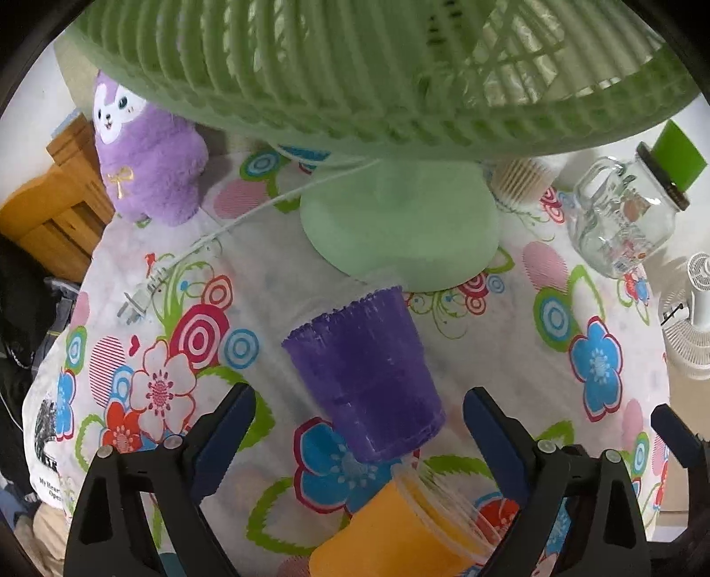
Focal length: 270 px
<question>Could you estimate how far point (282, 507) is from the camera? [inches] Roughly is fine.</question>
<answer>~5in</answer>
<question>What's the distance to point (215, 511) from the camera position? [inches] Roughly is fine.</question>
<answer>~5in</answer>
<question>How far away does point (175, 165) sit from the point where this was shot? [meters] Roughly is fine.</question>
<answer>~0.17m</answer>
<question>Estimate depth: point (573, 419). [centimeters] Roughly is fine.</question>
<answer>~15cm</answer>
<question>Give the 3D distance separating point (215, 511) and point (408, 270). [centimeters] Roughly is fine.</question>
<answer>~22cm</answer>
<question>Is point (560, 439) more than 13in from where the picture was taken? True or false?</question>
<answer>false</answer>
